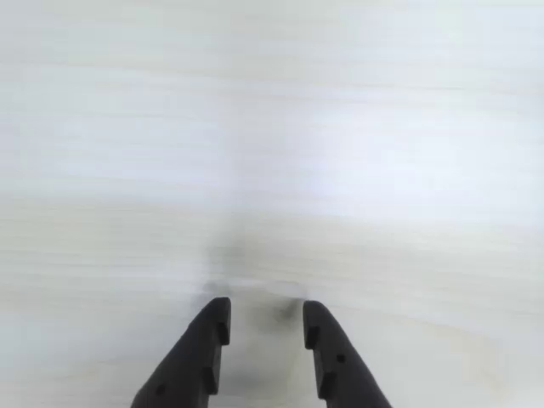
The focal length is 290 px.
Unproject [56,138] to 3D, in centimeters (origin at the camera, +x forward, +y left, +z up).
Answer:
(13.5, 8.7, 3.8)

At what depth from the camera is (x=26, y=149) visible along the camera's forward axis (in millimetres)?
135

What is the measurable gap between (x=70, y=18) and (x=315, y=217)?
14.4 centimetres

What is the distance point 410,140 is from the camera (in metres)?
0.130

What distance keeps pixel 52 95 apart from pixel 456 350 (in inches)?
8.39

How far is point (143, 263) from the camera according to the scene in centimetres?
13.4

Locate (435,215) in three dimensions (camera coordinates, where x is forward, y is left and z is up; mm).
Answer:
(129, -82, 3)

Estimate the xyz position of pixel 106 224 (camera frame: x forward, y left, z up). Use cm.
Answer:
(13.4, 6.4, -0.1)

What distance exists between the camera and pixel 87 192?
13.5 cm

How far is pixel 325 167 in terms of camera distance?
131mm

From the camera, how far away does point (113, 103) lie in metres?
0.134

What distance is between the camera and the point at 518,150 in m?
0.128

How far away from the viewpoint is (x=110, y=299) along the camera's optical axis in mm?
134

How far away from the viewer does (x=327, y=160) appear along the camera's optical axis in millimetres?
131

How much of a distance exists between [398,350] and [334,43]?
137 mm

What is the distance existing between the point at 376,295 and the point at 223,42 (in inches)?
5.16

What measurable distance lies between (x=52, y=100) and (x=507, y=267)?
215mm

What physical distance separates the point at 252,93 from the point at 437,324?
130 mm
